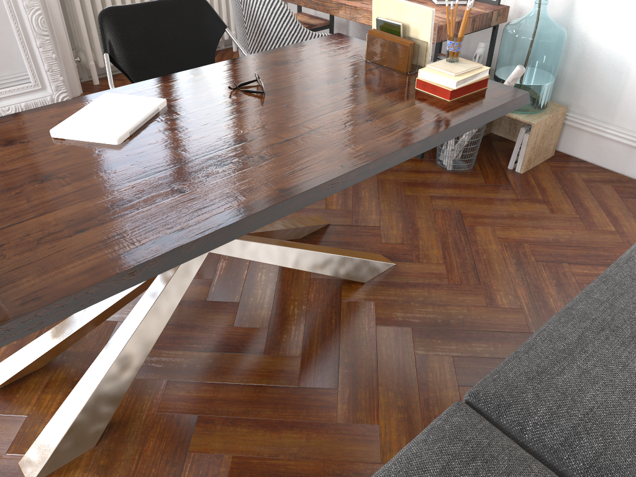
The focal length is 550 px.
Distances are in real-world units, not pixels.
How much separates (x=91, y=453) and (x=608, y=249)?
7.34ft

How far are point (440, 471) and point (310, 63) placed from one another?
1.62 meters

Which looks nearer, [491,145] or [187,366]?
[187,366]

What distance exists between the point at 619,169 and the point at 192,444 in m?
2.69

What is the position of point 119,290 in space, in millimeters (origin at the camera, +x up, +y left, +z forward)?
(-82, 410, 1139)

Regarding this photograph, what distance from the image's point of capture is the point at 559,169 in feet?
10.1

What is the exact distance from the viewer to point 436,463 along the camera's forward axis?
1.20 meters

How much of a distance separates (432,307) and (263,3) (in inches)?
70.7

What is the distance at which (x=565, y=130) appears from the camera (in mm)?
3208

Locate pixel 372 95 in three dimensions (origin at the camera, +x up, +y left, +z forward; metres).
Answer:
(0.55, -0.19, 1.94)

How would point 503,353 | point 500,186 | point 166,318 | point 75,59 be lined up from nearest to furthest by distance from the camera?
1. point 166,318
2. point 503,353
3. point 500,186
4. point 75,59

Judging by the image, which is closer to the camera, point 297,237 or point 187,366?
point 187,366

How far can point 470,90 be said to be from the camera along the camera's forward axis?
6.40ft

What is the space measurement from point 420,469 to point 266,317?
3.39ft

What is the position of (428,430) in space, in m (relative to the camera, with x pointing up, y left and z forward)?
(-0.43, -0.26, 1.30)

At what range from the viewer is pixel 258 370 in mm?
1902

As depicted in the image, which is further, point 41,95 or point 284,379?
point 41,95

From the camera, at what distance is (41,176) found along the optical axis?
1.46m

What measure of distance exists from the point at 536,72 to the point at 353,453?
217 centimetres

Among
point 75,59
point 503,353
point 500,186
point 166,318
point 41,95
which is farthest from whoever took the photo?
point 75,59

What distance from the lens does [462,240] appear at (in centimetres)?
253

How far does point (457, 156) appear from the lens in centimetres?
305

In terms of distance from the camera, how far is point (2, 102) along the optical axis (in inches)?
137
